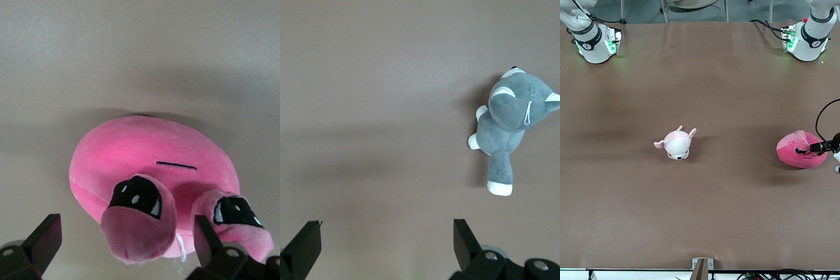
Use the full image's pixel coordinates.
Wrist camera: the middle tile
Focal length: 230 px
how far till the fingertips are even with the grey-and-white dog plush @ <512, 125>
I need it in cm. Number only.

29.1

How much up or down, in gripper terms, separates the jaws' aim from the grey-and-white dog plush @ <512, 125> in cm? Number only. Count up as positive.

5.8

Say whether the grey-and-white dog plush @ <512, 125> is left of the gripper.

no

